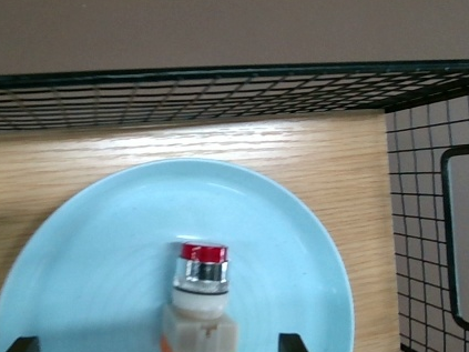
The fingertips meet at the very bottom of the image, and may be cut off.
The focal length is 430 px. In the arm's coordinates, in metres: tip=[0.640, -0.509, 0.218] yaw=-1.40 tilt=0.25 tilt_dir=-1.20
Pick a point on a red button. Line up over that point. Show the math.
Red button: pixel (200, 327)
Spot straight below the gripper: (139, 297)
Gap right in the image ≈ 0.024 m
Gap up in the image ≈ -0.007 m
Image right, in the arm's axes = (cos(yaw), sin(yaw)) = (cos(-1.40), sin(-1.40)) = (0.170, -0.985)
Image up, in the arm's axes = (-sin(yaw), cos(yaw)) = (0.985, 0.170)
Move = gap right × image right + gap up × image up = 0.024 × (0.170, -0.985) + (-0.007) × (0.985, 0.170) = (-0.003, -0.025) m
Target = tip + move = (0.640, -0.509) + (-0.003, -0.025) = (0.637, -0.534) m
Distance to move = √((-0.003)² + (-0.025)²) = 0.025 m
Lined up already (within 0.02 m)? 0.025 ≥ 0.02, so no
